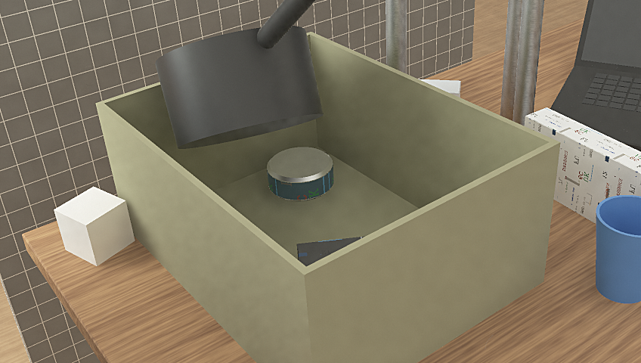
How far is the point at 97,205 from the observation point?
894mm

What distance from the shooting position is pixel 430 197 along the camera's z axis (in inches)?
36.18

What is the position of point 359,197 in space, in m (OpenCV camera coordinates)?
(0.049, 0.020, 0.974)

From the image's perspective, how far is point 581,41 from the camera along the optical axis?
4.080ft

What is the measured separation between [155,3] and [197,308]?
2.083 ft

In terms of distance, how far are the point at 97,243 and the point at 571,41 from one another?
0.900m

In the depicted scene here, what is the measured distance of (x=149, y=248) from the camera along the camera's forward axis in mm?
904

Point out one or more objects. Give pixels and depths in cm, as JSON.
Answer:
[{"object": "can", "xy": [300, 174], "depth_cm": 96.3}, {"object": "pot", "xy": [242, 82], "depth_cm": 77.5}, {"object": "block", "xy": [94, 225], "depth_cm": 87.1}]

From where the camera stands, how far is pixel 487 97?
119.3 centimetres

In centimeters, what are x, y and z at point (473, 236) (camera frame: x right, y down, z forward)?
(14.0, 5.0, 70.6)

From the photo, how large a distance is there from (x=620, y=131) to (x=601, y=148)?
21.4cm

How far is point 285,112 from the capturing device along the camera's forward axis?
2.587ft

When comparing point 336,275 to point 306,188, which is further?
point 306,188

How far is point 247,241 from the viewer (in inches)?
25.74

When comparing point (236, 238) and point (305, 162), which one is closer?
point (236, 238)

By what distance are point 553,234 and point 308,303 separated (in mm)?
401

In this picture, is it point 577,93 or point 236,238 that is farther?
point 577,93

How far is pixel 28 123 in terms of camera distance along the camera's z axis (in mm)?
1226
